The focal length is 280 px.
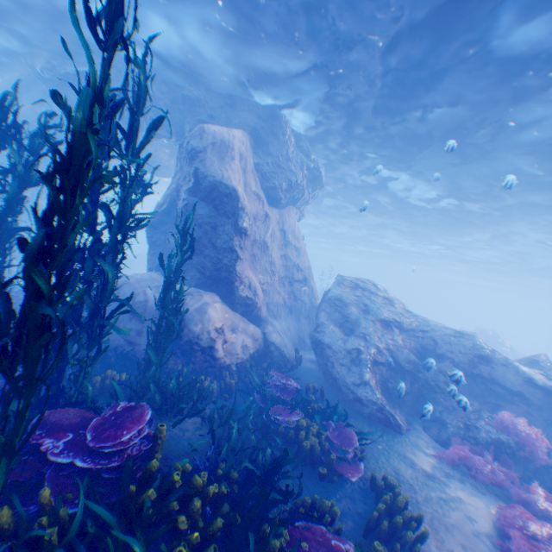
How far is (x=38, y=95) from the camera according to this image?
1725cm

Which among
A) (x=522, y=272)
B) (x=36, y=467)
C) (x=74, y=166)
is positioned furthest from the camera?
(x=522, y=272)

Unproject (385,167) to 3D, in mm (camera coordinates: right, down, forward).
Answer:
(6782, -6728, 17156)

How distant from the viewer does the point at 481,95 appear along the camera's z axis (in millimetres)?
9945

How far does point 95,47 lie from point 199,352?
15.0 m

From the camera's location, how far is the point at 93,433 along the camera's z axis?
13.0ft

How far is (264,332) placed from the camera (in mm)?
10977

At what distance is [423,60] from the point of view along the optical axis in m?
9.18

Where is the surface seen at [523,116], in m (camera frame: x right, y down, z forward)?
(9.30, -6.02, 10.38)

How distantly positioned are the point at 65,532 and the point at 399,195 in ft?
75.7

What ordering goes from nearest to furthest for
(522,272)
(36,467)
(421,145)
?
(36,467) < (421,145) < (522,272)

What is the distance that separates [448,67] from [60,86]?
1807 centimetres

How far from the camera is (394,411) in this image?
29.5 feet

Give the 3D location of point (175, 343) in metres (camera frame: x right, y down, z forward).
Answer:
(-3.32, 2.24, 9.13)

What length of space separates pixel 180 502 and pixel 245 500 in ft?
3.32

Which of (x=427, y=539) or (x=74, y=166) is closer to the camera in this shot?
(x=74, y=166)

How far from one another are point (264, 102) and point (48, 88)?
41.3ft

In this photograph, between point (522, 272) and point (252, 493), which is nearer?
point (252, 493)

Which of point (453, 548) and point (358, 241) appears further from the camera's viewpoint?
point (358, 241)

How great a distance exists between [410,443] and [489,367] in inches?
201

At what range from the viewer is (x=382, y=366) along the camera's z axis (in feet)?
33.8

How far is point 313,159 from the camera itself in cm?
1568

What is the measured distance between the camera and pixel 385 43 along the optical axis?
8.92 m
